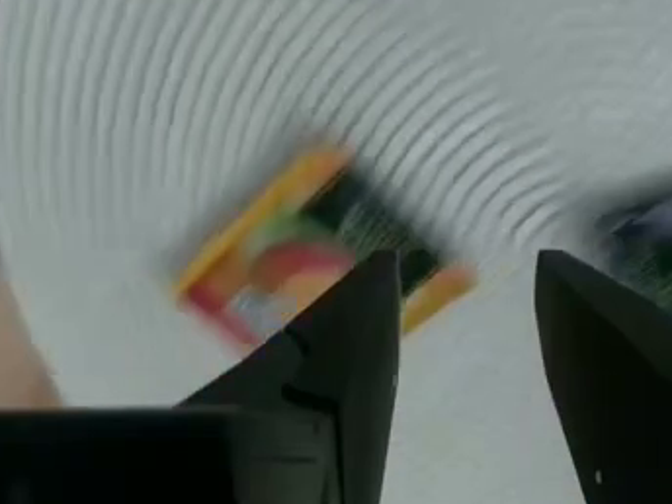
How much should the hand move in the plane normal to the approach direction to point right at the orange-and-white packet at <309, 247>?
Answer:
4.3 centimetres to the left / 3.2 centimetres down
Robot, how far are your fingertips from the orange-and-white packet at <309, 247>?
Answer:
Approximately 8.9 centimetres
